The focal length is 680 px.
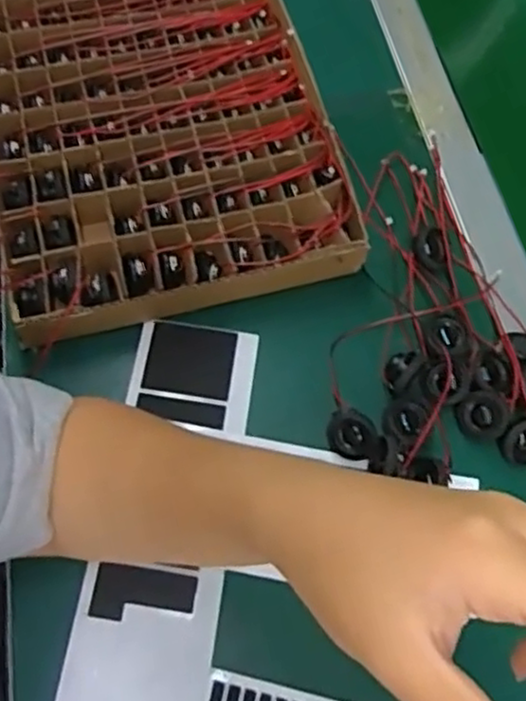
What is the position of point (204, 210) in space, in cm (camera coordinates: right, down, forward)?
(-4.3, -10.2, 48.3)

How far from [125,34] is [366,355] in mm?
324

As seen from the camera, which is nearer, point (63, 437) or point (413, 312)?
point (63, 437)

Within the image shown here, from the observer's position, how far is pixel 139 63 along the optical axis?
0.524 metres

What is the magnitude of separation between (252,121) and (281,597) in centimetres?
33.1

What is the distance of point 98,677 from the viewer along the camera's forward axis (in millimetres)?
406

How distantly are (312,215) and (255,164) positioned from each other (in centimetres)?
6.0

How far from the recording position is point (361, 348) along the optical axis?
0.501 metres

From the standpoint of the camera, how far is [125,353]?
0.490 metres

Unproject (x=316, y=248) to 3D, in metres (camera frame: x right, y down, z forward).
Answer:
(0.036, -0.071, 0.466)

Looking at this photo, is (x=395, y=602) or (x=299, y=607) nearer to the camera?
(x=395, y=602)

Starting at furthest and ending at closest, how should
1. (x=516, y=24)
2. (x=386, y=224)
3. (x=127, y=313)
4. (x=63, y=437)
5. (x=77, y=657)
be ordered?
(x=516, y=24) > (x=386, y=224) > (x=127, y=313) > (x=77, y=657) > (x=63, y=437)

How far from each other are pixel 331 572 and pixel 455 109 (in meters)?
0.490

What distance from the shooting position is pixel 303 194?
0.486 metres

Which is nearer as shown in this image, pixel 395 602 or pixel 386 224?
pixel 395 602

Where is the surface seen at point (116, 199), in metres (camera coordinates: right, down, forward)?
(-0.106, -0.110, 0.480)

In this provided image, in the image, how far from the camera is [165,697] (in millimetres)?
405

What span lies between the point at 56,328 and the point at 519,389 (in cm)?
31.1

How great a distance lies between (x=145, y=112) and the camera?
1.649 ft

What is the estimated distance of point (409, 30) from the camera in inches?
24.33

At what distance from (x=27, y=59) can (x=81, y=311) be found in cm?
23.2

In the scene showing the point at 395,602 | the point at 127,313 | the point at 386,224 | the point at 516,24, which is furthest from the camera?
the point at 516,24

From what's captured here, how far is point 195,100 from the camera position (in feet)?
1.673
